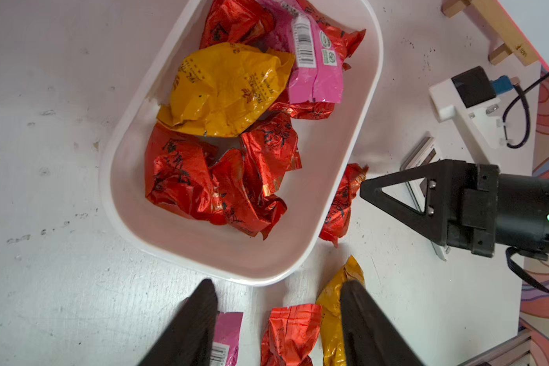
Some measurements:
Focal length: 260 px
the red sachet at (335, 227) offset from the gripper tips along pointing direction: 5.8 in
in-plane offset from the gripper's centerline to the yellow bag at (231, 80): left 1.3 in, then up 1.7 in
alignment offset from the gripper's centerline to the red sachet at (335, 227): right 2.4 in, then down 4.2 in
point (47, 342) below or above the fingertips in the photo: below
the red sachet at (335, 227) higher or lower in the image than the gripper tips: higher
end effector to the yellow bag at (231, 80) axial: 4.9 in
